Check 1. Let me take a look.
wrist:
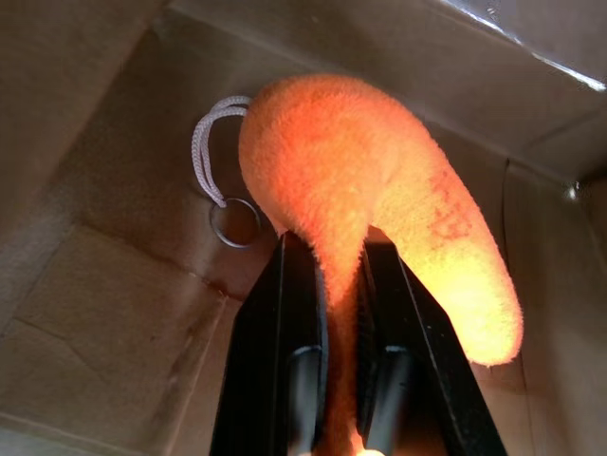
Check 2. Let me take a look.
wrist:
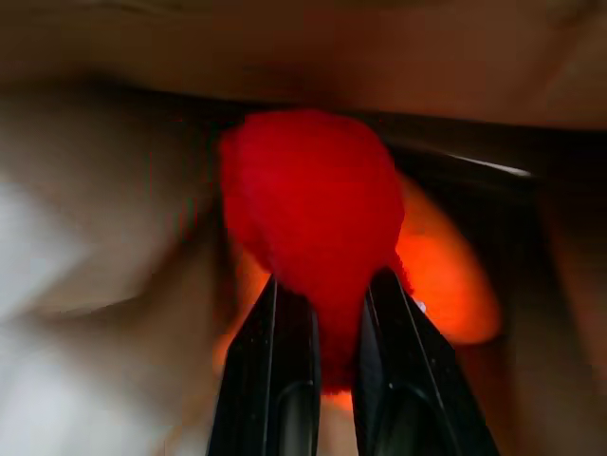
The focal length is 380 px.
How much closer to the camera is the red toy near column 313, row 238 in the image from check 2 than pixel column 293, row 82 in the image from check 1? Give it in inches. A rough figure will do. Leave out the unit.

1

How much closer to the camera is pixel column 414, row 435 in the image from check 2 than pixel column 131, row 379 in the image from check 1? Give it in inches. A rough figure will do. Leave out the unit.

2

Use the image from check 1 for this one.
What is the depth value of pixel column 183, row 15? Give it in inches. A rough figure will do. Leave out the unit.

7

